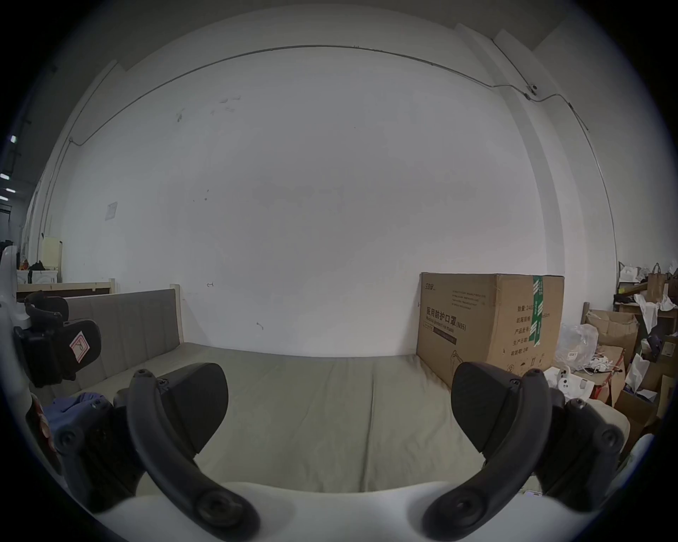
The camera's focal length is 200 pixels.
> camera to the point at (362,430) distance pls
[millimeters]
Approximately 475mm.
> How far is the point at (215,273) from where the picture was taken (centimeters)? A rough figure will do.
Approximately 105cm.
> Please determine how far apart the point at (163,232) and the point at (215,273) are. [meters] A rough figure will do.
Approximately 0.57m.
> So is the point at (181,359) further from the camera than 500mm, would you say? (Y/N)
Y.
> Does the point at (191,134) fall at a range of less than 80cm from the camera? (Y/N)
N.
